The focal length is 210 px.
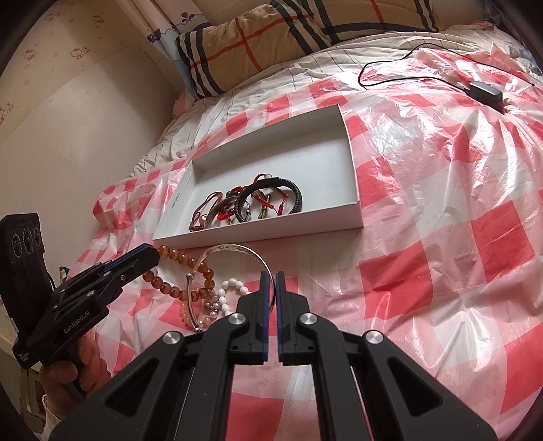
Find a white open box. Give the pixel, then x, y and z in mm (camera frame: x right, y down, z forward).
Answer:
[272, 231], at (-1, 4, 207)

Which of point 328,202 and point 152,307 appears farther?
point 152,307

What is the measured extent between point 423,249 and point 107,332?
0.428m

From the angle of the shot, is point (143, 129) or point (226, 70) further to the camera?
point (143, 129)

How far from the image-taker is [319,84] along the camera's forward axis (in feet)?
1.301

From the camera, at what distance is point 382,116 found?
22.3cm

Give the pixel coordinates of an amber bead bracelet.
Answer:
(179,259)

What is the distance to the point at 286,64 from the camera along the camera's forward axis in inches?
24.47

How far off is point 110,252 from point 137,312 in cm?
31.0

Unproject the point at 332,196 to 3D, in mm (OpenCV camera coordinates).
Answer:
(63, -32, 212)

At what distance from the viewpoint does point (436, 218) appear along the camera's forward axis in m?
0.128

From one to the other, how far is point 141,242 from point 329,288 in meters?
0.351

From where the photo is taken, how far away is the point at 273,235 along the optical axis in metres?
0.213

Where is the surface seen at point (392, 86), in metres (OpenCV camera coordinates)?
(0.226, -0.266, 0.279)

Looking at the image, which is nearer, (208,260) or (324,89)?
(208,260)

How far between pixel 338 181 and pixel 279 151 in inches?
4.81

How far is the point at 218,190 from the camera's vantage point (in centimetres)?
32.9

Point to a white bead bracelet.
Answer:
(233, 283)

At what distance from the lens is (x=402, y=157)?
0.579ft

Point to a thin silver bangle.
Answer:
[233,248]

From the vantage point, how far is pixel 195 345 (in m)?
0.069
